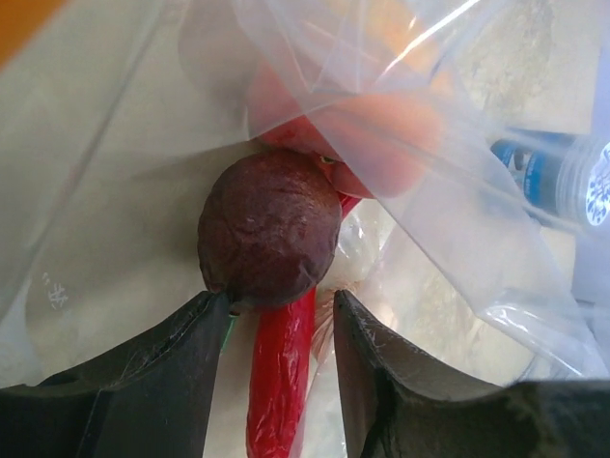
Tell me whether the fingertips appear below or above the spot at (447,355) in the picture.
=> above
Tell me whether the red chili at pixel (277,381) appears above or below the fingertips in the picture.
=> below
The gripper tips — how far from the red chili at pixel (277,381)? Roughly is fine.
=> 51 mm
